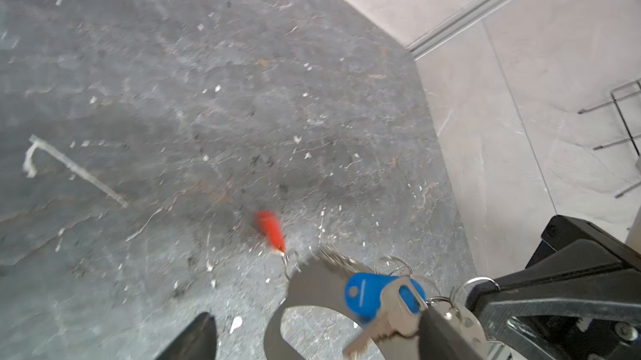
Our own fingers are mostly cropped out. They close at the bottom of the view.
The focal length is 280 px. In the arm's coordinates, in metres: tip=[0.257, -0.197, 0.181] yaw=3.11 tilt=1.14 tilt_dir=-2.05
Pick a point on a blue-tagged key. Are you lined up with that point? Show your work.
Blue-tagged key: at (365, 285)
Spot straight below the gripper: (151, 333)
Offset right in the picture ≈ 0.066 m
Offset up in the picture ≈ 0.022 m
Picture right, in the arm's axes = (cos(yaw), sin(yaw)) = (cos(3.11), sin(3.11)) = (-1.000, 0.032)
Picture up, in the arm's axes = (-sin(yaw), cos(yaw)) = (-0.032, -1.000)
Move = offset right · picture right + offset up · picture up = 0.066 · (-1.000, 0.032) + 0.022 · (-0.032, -1.000) = (-0.067, -0.020) m
Goal = tip + move = (0.257, -0.197) + (-0.067, -0.020) = (0.190, -0.217) m
Length of the move = √((-0.067)² + (-0.020)²) = 0.070 m
Lined up (within 0.02 m)? 0.070 ≥ 0.02, so no
